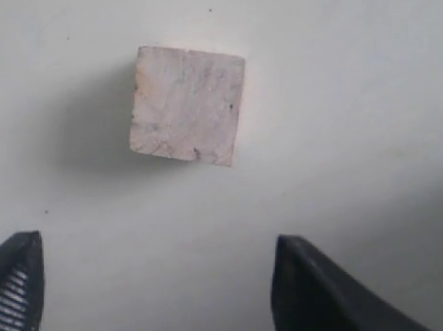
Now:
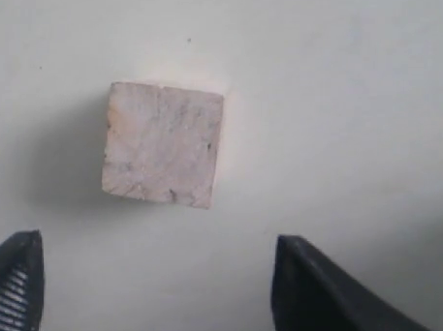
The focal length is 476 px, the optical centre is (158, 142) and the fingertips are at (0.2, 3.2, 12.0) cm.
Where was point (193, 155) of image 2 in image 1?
[216, 115]
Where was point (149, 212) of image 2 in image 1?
[175, 169]
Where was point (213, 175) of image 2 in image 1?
[235, 135]
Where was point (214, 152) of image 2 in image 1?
[236, 112]
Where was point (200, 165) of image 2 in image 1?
[222, 125]
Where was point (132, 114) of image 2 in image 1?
[158, 77]
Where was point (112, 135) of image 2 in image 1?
[139, 97]
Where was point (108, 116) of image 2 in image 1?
[135, 79]
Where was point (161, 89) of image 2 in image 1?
[186, 53]
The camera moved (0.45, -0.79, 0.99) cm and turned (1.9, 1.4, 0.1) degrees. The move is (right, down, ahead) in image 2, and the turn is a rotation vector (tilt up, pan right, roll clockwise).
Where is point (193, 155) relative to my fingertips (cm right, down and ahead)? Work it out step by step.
Same point in image 1: (216, 115)
Lens distortion: small
Without the rotation = (216, 115) rotated by (-1.9, -1.4, -0.1) degrees = (204, 131)
Shift in y = 131 - 155 = -24 px
Pixels from centre = 131 - 142 = -11 px
Depth = (focal length × move down - pixels from centre × move ahead) / shift = (476 × (-0.79) - (-11) × 0.99) / (-24) = (-376.04 - (-10.89)) / (-24) = -365.15 / (-24) = 15.2 cm
Right of the camera = (x - centre x) × depth / focal length = (193 - 158) × 15.2 / 476 = 1.1 cm
Down from the camera = (y - centre y) × depth / focal length = (155 - 142) × 15.2 / 476 = 0.4 cm
From the fingertips = (right, down, depth) - fingertips = (1.1, 0.4, 15.2) - (0.2, 3.2, 12.0) = (0.9, -2.8, 3.2) cm
Between the fingers? no
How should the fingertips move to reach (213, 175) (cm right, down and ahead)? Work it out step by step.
Same point in image 1: (235, 135)
Lens distortion: small
Without the rotation = (235, 135) rotated by (-1.9, -1.4, -0.1) degrees = (223, 151)
Shift in y = 151 - 175 = -24 px
Pixels from centre = 151 - 142 = 9 px
Depth = (focal length × move down - pixels from centre × move ahead) / shift = (476 × (-0.79) - 9 × 0.99) / (-24) = (-376.04 - 8.91) / (-24) = -384.95 / (-24) = 16.0 cm
Right of the camera = (x - centre x) × depth / focal length = (213 - 158) × 16.0 / 476 = 1.8 cm
Down from the camera = (y - centre y) × depth / focal length = (175 - 142) × 16.0 / 476 = 1.1 cm
From the fingertips = (right, down, depth) - fingertips = (1.8, 1.1, 16.0) - (0.2, 3.2, 12.0) = (1.6, -2.1, 4.0) cm
Between the fingers? no
